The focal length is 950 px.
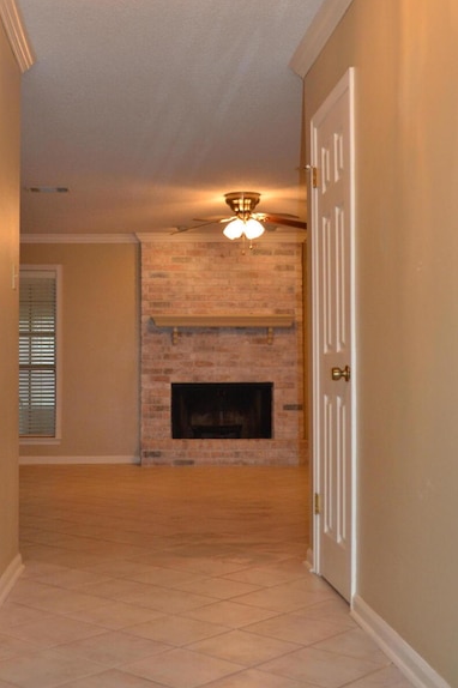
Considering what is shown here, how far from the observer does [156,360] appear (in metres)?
10.1

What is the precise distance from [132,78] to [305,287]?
18.3 feet

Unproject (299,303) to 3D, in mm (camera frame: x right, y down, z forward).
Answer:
(749, -433, 10267)

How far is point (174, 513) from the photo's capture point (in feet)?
21.8

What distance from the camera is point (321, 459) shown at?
444 centimetres

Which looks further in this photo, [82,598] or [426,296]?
[82,598]

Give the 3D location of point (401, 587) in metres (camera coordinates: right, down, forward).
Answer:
(0.56, 0.79, 3.14)

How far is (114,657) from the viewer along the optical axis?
3.20 m

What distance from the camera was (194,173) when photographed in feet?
23.4

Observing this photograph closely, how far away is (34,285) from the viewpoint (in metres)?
10.1

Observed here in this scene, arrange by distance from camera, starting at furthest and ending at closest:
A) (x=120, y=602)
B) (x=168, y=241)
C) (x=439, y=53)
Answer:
(x=168, y=241)
(x=120, y=602)
(x=439, y=53)

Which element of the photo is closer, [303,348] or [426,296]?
[426,296]

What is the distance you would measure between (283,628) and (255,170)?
4267 mm

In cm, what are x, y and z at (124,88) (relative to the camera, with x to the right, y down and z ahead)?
(-57, -138, 509)

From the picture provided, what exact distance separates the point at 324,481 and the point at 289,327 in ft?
19.4

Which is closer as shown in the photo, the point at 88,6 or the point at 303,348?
the point at 88,6

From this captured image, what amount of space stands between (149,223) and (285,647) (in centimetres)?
654

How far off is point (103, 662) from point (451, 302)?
5.33 feet

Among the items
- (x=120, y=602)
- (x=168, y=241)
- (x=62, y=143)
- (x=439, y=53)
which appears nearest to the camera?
(x=439, y=53)

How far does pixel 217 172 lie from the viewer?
7.13 metres

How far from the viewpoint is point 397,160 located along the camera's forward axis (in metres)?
3.20

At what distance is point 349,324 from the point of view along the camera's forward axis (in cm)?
384

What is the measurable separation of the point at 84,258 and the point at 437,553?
309 inches
